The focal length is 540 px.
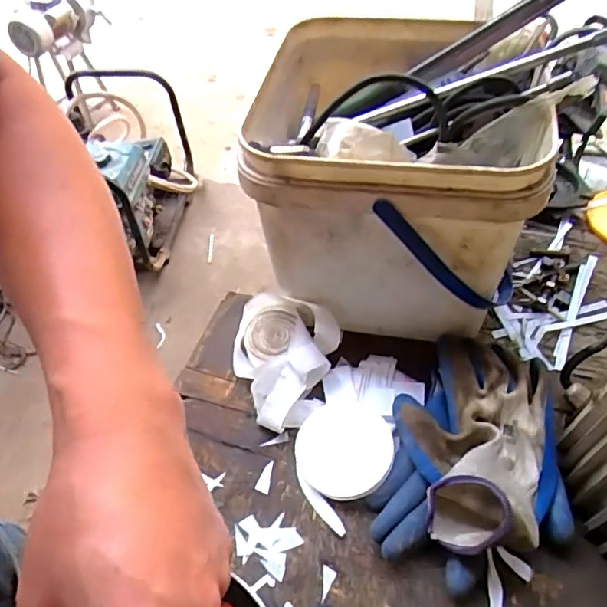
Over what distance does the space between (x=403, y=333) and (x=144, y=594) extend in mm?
333

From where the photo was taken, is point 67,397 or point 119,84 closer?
point 67,397

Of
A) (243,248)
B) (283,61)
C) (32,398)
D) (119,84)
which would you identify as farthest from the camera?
(119,84)

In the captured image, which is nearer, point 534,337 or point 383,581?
point 383,581

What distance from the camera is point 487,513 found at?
35.2 cm

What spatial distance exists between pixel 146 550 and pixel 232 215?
1.739m

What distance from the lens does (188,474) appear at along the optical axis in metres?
0.229

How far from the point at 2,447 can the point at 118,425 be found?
4.275ft

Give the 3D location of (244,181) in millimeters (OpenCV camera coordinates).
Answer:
(-39, -82, 362)

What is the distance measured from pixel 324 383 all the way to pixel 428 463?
0.116 meters

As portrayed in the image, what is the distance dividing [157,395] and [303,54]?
347mm

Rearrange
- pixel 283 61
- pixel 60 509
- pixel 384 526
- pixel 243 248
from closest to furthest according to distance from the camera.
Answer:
pixel 60 509 < pixel 384 526 < pixel 283 61 < pixel 243 248

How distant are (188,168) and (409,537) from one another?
5.701ft

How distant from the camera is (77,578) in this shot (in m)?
0.186

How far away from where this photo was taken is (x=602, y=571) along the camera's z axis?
36.5 centimetres

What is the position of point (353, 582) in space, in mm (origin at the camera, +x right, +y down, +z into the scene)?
(35, 193, 374)

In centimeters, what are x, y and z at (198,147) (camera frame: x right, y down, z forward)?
(-49.2, -72.8, 252.2)

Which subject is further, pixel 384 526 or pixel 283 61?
pixel 283 61

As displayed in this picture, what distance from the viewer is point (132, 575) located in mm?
189

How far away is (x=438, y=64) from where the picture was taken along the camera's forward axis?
0.433 m

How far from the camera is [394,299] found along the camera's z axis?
0.433 m

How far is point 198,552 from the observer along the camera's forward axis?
8.30 inches

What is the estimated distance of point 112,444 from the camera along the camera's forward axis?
0.692 ft
